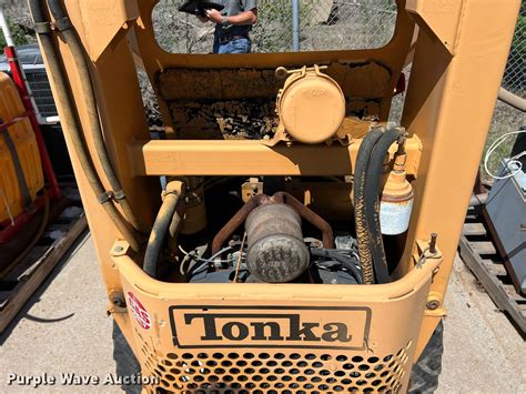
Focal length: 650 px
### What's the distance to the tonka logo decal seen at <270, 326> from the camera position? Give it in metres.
About 1.54m from the camera.

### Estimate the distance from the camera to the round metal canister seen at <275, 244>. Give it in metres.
Around 1.56m.

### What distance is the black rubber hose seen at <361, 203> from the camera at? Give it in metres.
1.58m or so.

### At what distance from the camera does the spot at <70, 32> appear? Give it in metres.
About 1.44m from the camera.

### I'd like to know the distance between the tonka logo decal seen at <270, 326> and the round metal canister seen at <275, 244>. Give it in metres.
~0.19m

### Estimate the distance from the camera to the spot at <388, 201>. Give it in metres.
1.61m from the camera.

